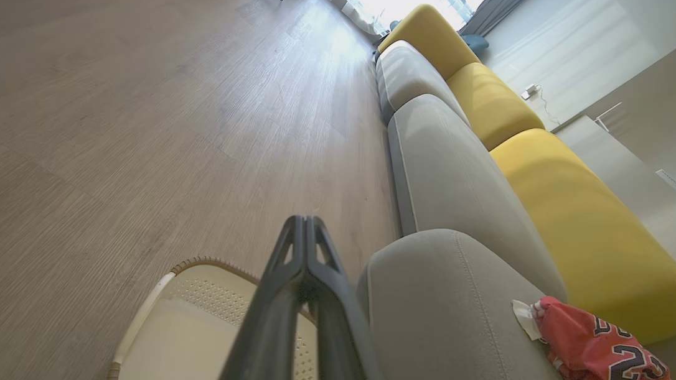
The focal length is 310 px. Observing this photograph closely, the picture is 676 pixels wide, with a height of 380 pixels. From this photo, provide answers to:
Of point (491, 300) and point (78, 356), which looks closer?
point (78, 356)

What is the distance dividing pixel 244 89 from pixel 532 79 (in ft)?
7.768

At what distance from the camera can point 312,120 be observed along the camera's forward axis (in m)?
1.250

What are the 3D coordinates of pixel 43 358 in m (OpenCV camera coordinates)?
(-0.368, 0.213, 0.339)

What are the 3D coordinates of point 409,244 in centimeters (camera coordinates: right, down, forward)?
(15.7, 12.1, 69.0)

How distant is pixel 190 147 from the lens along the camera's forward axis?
2.340ft

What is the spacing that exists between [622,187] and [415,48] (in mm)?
1649

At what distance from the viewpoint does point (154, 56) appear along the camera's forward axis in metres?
0.810

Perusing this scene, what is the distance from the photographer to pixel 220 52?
1.068 m

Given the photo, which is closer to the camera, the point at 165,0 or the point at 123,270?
the point at 123,270

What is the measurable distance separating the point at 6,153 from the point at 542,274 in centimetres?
133.4

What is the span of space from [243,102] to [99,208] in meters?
0.600

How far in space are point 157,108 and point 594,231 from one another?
154.0cm

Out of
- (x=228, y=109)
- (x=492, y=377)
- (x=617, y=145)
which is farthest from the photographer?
(x=617, y=145)

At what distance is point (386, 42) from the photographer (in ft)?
9.032

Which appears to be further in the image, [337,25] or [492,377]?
[337,25]

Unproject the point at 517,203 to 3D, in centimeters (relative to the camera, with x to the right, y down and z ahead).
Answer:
(71.1, 5.4, 126.6)

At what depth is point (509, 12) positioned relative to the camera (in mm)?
3366

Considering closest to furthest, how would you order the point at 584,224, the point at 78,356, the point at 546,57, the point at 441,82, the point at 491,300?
1. the point at 78,356
2. the point at 491,300
3. the point at 584,224
4. the point at 441,82
5. the point at 546,57

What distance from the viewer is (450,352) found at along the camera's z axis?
0.489 m

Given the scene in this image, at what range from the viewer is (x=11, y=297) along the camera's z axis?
1.140ft

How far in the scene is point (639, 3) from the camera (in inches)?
85.14

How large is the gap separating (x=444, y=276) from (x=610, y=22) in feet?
9.166
